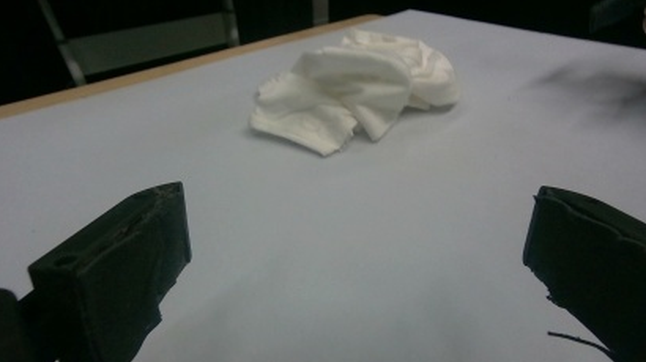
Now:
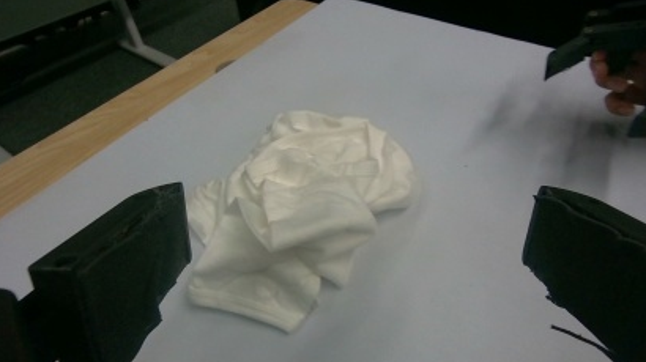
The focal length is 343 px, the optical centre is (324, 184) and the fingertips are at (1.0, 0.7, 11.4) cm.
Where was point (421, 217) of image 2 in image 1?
[457, 119]
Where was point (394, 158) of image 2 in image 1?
[438, 62]
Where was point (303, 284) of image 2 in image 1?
[341, 118]
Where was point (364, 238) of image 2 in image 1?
[401, 89]
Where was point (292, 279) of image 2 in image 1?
[332, 116]
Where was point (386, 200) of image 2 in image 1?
[422, 80]
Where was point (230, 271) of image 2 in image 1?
[285, 106]
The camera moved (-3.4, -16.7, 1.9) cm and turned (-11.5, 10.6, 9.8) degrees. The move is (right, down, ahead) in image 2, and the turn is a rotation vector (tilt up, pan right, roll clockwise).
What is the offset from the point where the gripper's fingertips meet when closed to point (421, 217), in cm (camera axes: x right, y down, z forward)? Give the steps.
Match in image 1: (457, 119)
Lens distortion: small
With the camera's turn undone = (457, 119) rotated by (11.5, -10.6, -9.8) degrees = (376, 32)
Disparity in y = 32 - 217 = -185 px
Pixels from centre = 32 - 184 = -152 px
Depth = (focal length * move down - pixels from centre * move ahead) / disparity = (343 * (-16.7) - (-152) * 1.9) / (-185) = (-5728.1 - (-288.8)) / (-185) = -5439.3 / (-185) = 29.4 cm
Right of the camera = (x - centre x) * depth / focal length = (421 - 324) * 29.4 / 343 = 8.3 cm
Down from the camera = (y - centre y) * depth / focal length = (217 - 184) * 29.4 / 343 = 2.8 cm
From the fingertips = (right, down, depth) - fingertips = (8.3, 2.8, 29.4) - (1.0, 0.7, 11.4) = (7.3, 2.1, 18.0) cm
Is that point where the fingertips would close? no
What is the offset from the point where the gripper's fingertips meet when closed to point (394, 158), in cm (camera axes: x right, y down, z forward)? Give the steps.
Match in image 1: (438, 62)
Lens distortion: small
With the camera's turn undone = (438, 62) rotated by (11.5, -10.6, -9.8) degrees = (349, -30)
Disparity in y = -30 - 158 = -188 px
Pixels from centre = -30 - 184 = -214 px
Depth = (focal length * move down - pixels from centre * move ahead) / disparity = (343 * (-16.7) - (-214) * 1.9) / (-188) = (-5728.1 - (-406.6)) / (-188) = -5321.5 / (-188) = 28.3 cm
Right of the camera = (x - centre x) * depth / focal length = (394 - 324) * 28.3 / 343 = 5.8 cm
Down from the camera = (y - centre y) * depth / focal length = (158 - 184) * 28.3 / 343 = -2.1 cm
From the fingertips = (right, down, depth) - fingertips = (5.8, -2.1, 28.3) - (1.0, 0.7, 11.4) = (4.8, -2.8, 16.9) cm
Is that point where the fingertips would close? no
